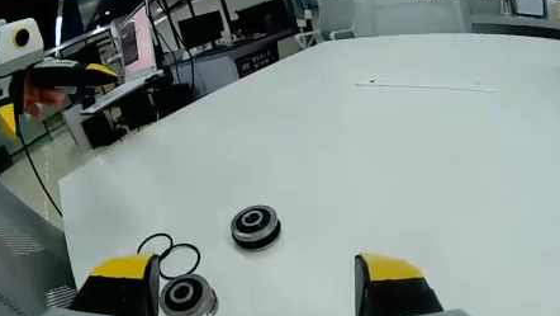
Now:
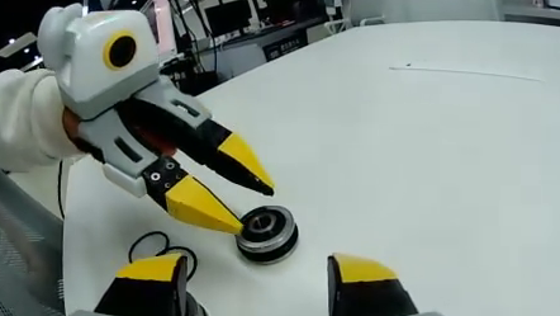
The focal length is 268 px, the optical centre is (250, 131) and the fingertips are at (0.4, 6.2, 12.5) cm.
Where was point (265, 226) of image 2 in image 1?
[254, 221]
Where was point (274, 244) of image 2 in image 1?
[261, 234]
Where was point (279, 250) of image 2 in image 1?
[266, 239]
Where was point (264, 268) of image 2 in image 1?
[255, 254]
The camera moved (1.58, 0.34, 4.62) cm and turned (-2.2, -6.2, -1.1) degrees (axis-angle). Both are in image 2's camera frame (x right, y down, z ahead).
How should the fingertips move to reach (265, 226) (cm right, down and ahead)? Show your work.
Match in image 1: (254, 221)
Lens distortion: small
Without the rotation = (254, 221) rotated by (2.2, 6.2, 1.1) degrees = (281, 211)
Shift in x = 281 - 265 = 16 px
Pixels from centre = 281 - 250 = 31 px
Depth = (focal length * move right - pixels from centre * move ahead) / shift = (268 * 1.58 - 31 * 4.62) / 16 = (423.44 - 143.22) / 16 = 280.22 / 16 = 17.5 cm
Right of the camera ~ 1.0 cm
Down from the camera ~ 6.5 cm
From the fingertips = (right, down, depth) - fingertips = (1.0, 6.5, 17.5) - (0.4, 6.2, 12.5) = (0.6, 0.3, 5.0) cm
Between the fingers? no
